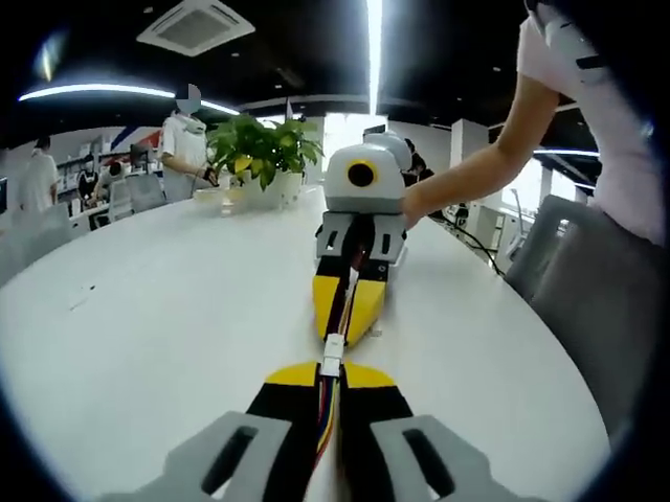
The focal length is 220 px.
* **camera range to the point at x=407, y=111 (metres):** 3.936
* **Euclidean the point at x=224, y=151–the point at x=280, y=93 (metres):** 4.651
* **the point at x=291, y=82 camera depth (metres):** 3.223
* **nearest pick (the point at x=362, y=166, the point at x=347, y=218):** point at x=362, y=166
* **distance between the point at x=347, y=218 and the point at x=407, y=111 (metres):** 5.243
